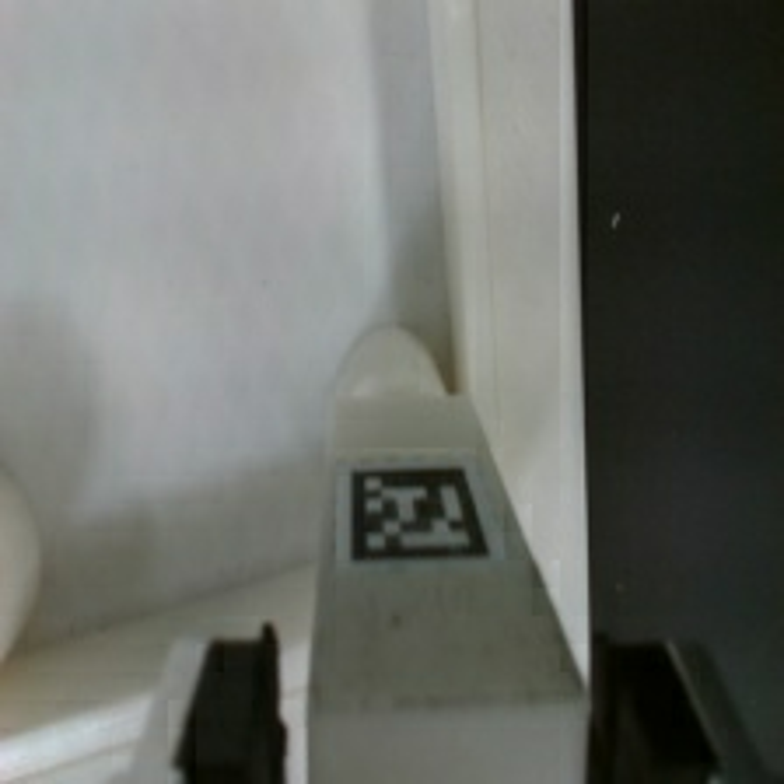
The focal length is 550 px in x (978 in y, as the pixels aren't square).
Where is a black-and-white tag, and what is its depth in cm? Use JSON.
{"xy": [421, 516], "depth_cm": 8.9}
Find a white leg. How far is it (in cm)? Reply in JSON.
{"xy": [428, 649], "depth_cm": 6.8}
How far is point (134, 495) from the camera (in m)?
0.152
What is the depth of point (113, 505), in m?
0.152
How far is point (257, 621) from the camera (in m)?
0.148
